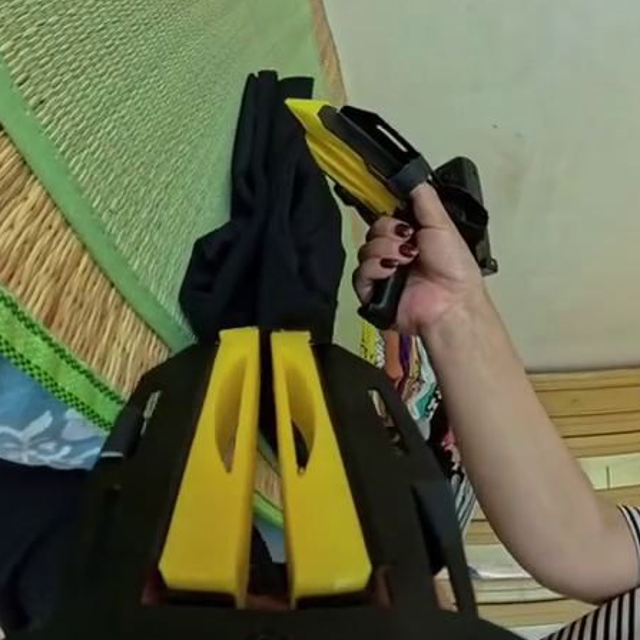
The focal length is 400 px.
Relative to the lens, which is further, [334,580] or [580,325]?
[580,325]

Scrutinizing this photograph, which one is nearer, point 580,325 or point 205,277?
point 205,277

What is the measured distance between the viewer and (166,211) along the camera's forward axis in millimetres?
214

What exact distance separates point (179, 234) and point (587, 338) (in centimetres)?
226.7

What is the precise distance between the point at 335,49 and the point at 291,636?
3.989ft

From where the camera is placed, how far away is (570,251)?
1453mm

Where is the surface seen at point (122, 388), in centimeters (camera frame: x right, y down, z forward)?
(-8.8, 3.0, 16.3)

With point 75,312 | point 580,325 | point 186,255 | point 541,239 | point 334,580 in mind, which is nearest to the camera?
point 334,580

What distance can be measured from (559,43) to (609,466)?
1.991 metres

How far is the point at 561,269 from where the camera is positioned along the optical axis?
154.7cm

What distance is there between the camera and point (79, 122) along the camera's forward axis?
0.459ft

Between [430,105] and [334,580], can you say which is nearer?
[334,580]

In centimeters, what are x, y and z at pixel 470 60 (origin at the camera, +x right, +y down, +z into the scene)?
(43.0, -71.1, 95.0)

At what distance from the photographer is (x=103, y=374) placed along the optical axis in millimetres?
151

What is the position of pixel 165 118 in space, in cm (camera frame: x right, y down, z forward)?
(-9.0, -12.4, 21.4)

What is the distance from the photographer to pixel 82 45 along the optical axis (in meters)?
0.138

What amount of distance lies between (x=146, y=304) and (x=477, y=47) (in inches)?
45.58

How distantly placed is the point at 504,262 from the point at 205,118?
1.528 meters

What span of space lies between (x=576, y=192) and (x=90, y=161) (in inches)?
60.40

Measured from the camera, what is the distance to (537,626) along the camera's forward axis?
1429 mm

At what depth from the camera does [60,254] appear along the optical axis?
0.132m

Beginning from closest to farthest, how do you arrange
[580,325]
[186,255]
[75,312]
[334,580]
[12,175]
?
[334,580]
[12,175]
[75,312]
[186,255]
[580,325]

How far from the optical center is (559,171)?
3.893 ft
